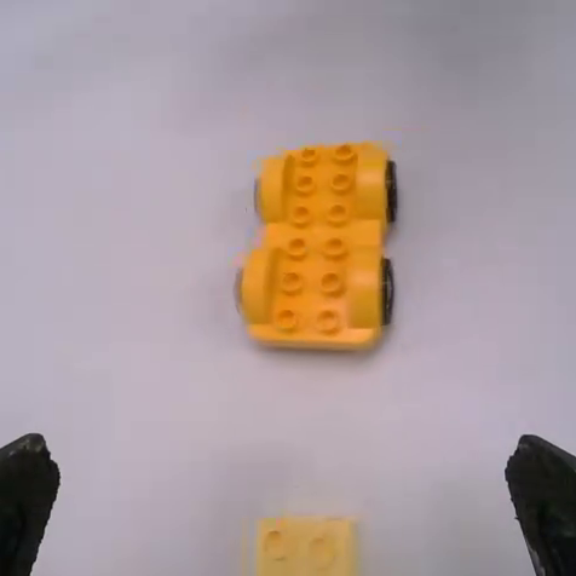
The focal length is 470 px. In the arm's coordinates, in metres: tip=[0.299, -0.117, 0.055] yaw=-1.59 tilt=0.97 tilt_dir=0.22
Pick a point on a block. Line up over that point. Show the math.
Block: at (305, 548)
Going straight down, the gripper lands at: (363, 492)
Offset right in the image ≈ -0.016 m
Offset up in the image ≈ -0.017 m
Image right, in the arm's axes = (cos(yaw), sin(yaw)) = (cos(-1.59), sin(-1.59)) = (-0.019, -1.000)
Image up, in the arm's axes = (-sin(yaw), cos(yaw)) = (1.000, -0.019)
Move = offset right · image right + offset up · image up = -0.016 · (-0.019, -1.000) + (-0.017) · (1.000, -0.019) = (-0.017, 0.016) m
New position = tip + move = (0.299, -0.117) + (-0.017, 0.016) = (0.282, -0.101) m
Length of the move = √((-0.017)² + 0.016²) = 0.023 m
Already lined up (within 0.02 m)? 0.023 ≥ 0.02, so no
